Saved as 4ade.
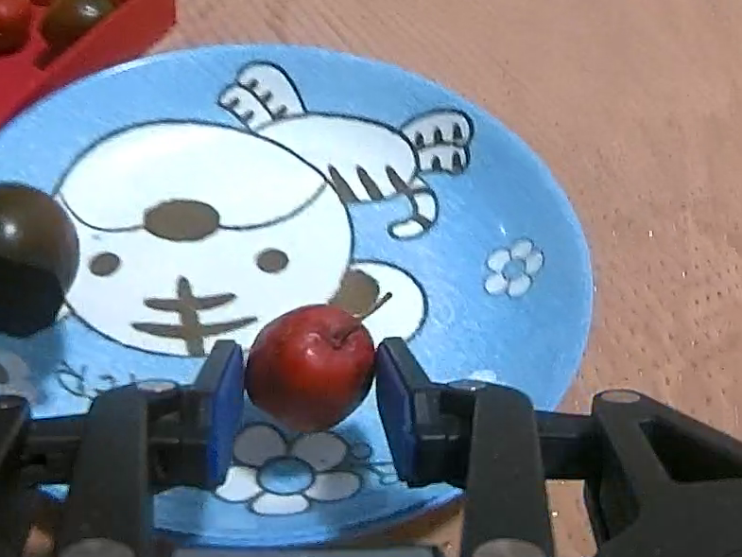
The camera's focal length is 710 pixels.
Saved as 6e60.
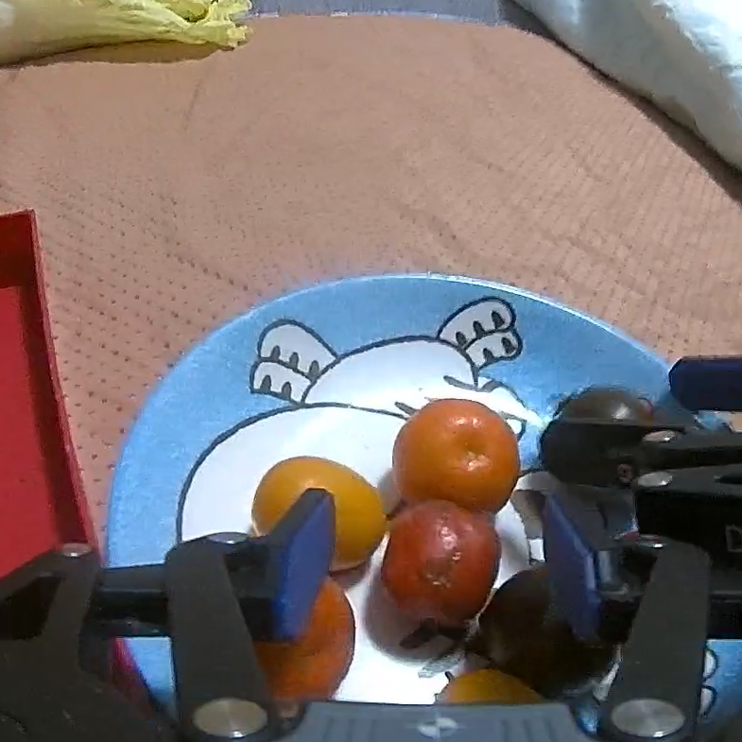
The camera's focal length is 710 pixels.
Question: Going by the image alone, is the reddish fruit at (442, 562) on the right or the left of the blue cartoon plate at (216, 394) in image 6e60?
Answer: right

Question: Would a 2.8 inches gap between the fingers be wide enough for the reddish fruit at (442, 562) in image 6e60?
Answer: yes

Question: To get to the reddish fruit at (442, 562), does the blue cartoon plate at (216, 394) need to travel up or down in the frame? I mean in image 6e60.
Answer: down

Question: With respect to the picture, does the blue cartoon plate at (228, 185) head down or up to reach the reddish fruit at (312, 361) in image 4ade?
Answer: down

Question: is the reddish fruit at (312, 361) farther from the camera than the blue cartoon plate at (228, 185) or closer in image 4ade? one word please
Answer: closer

